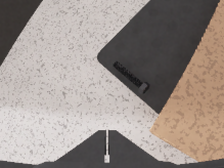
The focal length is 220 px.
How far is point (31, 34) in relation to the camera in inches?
12.25

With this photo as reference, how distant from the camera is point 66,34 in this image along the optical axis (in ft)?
0.965

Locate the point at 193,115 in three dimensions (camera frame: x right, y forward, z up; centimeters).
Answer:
(7.3, 18.5, -2.9)

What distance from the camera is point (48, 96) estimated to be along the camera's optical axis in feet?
0.889

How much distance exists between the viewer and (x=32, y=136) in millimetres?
259

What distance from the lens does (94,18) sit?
0.956ft

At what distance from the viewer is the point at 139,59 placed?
0.837 ft

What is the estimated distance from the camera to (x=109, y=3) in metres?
0.294

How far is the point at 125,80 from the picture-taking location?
0.251 meters

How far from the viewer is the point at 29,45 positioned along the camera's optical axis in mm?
305
